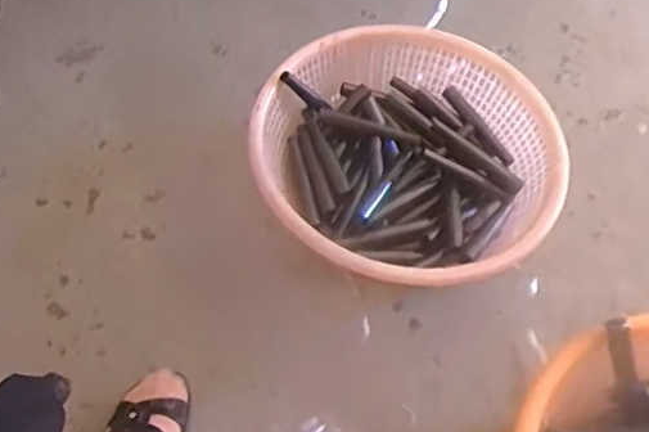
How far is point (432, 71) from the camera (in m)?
0.919
